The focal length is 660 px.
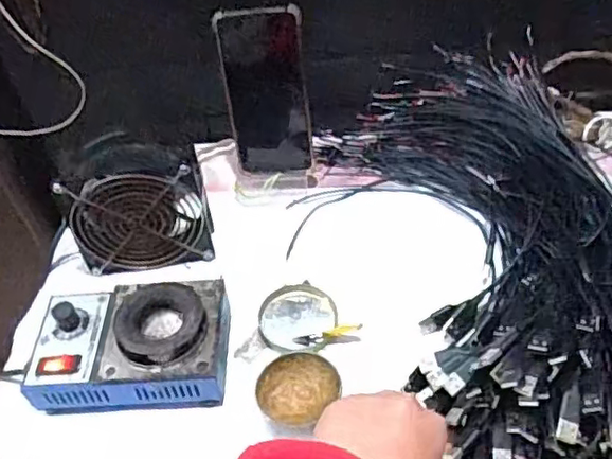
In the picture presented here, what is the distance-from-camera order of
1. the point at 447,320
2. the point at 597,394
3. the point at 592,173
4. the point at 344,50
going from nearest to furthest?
1. the point at 597,394
2. the point at 447,320
3. the point at 592,173
4. the point at 344,50

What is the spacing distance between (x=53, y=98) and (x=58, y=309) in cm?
27.9

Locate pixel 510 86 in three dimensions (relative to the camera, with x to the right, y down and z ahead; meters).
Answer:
(0.203, -0.142, 0.649)

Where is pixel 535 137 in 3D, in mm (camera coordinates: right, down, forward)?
(218, -88, 623)

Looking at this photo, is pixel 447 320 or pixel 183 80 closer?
pixel 447 320

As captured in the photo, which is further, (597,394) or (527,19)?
(527,19)

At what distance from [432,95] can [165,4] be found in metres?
0.286

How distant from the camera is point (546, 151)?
0.613m

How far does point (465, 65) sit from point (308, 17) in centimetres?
16.8

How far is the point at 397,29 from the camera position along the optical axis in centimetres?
67.2

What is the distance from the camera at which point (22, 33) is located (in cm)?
64.8

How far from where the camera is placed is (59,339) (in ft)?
1.712

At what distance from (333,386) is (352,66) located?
353mm

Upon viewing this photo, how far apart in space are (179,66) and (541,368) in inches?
18.23

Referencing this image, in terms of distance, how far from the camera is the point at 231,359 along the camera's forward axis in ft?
1.788

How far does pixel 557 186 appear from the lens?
591mm

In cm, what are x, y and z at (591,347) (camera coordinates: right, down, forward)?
(19.3, 7.9, 44.4)

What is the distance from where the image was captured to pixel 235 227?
0.646m

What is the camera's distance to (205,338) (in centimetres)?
51.0

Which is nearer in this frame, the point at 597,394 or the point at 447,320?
the point at 597,394

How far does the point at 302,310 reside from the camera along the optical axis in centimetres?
56.5

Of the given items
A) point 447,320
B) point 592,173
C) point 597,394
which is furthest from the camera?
point 592,173
